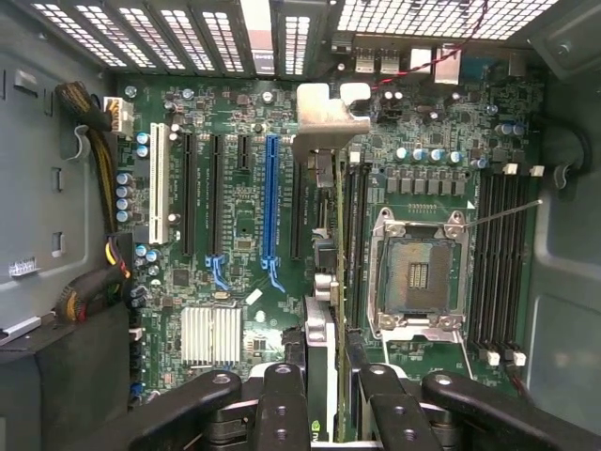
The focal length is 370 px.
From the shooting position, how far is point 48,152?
20.7cm

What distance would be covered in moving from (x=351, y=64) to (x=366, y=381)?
0.230 m

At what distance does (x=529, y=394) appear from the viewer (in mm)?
288

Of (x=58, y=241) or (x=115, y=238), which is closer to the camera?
(x=58, y=241)

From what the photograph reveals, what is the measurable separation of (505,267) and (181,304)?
0.830 ft

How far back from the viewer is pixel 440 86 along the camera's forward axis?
25.7 cm

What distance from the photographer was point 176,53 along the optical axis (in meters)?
0.228

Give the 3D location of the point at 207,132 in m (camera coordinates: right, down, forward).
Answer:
(-0.068, -0.072, 0.273)

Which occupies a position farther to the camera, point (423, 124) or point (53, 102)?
point (423, 124)

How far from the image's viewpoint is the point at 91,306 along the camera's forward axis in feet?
0.731

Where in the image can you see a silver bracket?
[329, 117]

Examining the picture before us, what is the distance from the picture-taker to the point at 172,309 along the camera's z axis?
0.282 m

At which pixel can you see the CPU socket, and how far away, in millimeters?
(412, 272), 285 millimeters

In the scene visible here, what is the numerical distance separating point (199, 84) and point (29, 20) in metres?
0.106

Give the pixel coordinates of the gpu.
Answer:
[336, 225]

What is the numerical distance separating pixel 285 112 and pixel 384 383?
8.58 inches

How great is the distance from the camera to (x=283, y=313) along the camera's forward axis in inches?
11.23

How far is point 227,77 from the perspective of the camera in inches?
10.68

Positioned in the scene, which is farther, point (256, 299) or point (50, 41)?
point (256, 299)

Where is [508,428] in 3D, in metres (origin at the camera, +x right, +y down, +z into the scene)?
(0.049, 0.046, 0.085)

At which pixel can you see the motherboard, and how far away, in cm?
[235, 235], 28.0 cm
